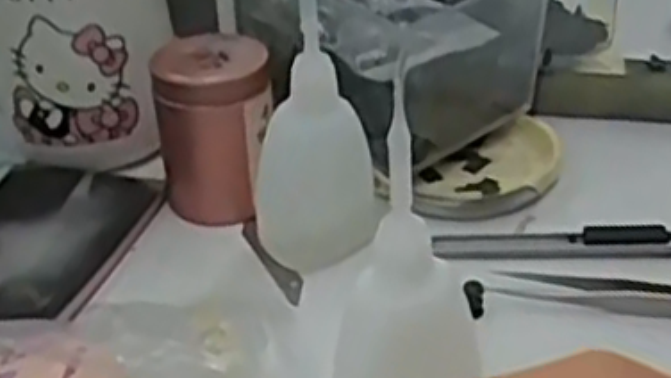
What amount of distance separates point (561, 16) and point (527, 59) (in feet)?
0.344

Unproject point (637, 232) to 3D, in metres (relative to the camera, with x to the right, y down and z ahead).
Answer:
(0.115, 0.017, 0.423)

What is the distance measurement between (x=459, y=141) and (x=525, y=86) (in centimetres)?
4.0

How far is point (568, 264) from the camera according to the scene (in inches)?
16.35

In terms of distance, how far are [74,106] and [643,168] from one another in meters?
0.246

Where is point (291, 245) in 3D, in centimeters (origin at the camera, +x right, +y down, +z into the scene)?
(-1.6, 2.1, 43.1)

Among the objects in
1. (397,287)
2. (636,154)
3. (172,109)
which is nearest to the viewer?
(397,287)

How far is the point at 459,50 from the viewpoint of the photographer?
1.613ft

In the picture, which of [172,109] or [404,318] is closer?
[404,318]

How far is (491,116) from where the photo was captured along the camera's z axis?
19.71 inches

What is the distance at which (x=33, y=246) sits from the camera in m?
0.444

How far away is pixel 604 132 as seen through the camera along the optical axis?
50.9 centimetres

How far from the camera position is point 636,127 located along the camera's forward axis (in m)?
0.508

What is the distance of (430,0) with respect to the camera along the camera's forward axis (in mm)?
519

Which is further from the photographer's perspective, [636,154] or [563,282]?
[636,154]

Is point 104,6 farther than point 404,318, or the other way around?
point 104,6

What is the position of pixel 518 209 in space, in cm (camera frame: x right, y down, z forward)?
(7.3, 0.8, 45.0)

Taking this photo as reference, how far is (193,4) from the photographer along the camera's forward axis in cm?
49.1

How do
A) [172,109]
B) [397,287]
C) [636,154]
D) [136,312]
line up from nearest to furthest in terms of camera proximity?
[397,287]
[136,312]
[172,109]
[636,154]

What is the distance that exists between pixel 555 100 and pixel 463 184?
7.7cm

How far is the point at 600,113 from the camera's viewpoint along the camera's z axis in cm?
52.1

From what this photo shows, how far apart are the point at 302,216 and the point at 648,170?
0.556 ft
